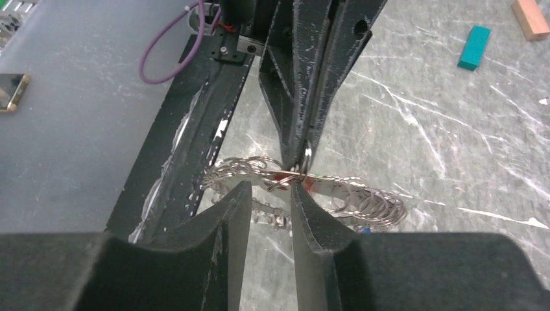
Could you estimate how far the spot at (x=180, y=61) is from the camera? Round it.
48 centimetres

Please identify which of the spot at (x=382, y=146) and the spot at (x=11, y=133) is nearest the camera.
the spot at (x=382, y=146)

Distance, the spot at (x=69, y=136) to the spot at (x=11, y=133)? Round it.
11 centimetres

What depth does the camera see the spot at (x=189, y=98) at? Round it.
45 centimetres

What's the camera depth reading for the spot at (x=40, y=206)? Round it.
41 centimetres

